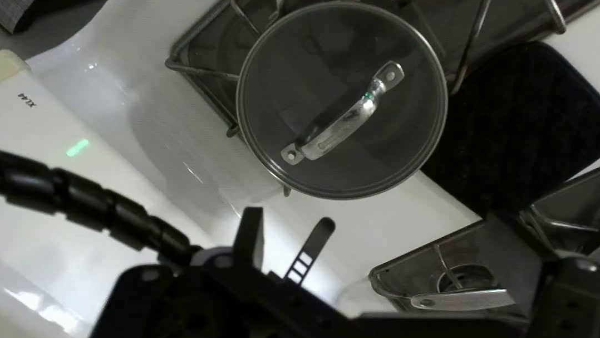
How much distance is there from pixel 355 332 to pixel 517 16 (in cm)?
41.6

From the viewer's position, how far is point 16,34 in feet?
2.084

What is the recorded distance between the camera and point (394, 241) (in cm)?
55.1

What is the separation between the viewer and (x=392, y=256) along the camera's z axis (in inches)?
22.33

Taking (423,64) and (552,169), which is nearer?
(423,64)

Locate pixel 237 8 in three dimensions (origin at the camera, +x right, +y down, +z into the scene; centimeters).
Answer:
(-5.9, -15.0, 38.7)

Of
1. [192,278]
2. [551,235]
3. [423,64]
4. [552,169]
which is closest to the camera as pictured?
[192,278]

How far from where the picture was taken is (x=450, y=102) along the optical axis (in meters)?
0.436

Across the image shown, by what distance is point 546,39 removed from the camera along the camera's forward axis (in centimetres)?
39.7

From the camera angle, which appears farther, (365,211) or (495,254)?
(365,211)

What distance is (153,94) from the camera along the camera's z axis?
469mm

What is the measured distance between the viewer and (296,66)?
327 millimetres

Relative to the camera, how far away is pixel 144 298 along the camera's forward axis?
0.096m

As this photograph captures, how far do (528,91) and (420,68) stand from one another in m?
0.178

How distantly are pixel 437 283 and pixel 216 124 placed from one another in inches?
14.76

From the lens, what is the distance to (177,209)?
17.72 inches

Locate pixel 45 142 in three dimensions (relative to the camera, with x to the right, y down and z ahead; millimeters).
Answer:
(-215, -22, 343)

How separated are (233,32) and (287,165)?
159 millimetres

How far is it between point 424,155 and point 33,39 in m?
0.646

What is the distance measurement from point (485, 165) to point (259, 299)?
42.9 cm

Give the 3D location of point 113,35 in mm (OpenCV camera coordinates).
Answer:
(-197, -141, 434)

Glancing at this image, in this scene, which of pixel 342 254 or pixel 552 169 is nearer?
pixel 552 169

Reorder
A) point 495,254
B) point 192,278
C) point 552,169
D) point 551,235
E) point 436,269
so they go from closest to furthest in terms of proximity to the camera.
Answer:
point 192,278 < point 495,254 < point 552,169 < point 551,235 < point 436,269
